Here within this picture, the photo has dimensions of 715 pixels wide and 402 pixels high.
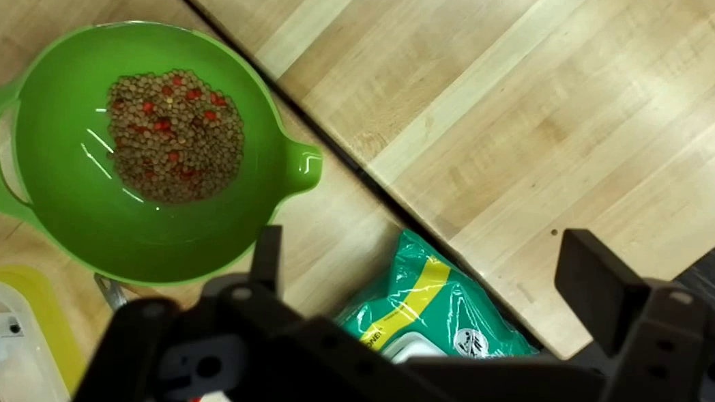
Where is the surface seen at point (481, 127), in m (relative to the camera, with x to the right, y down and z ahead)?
(0.106, -0.063, 0.435)

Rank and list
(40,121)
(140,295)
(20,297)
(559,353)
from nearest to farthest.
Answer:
1. (40,121)
2. (20,297)
3. (140,295)
4. (559,353)

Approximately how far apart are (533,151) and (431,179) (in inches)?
3.64

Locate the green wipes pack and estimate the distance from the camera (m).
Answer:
(482,306), 0.440 m

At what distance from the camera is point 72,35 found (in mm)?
302

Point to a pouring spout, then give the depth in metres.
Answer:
(303,172), 0.351 metres

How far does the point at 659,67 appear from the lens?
433mm

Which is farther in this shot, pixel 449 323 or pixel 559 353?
pixel 559 353

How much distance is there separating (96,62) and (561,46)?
36.3 cm

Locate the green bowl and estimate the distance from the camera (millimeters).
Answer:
(59,155), 359 millimeters

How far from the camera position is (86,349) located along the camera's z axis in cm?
46.5

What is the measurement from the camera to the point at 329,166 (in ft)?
1.416

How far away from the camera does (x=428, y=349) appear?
0.434 m

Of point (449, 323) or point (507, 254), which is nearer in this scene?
point (449, 323)

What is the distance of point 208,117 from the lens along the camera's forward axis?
1.312ft

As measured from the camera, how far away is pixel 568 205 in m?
0.463

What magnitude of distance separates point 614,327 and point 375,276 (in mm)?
337

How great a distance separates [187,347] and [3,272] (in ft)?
1.283

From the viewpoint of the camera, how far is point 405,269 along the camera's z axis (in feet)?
1.386

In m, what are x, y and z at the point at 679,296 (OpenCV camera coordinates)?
(0.074, 0.022, 0.120)
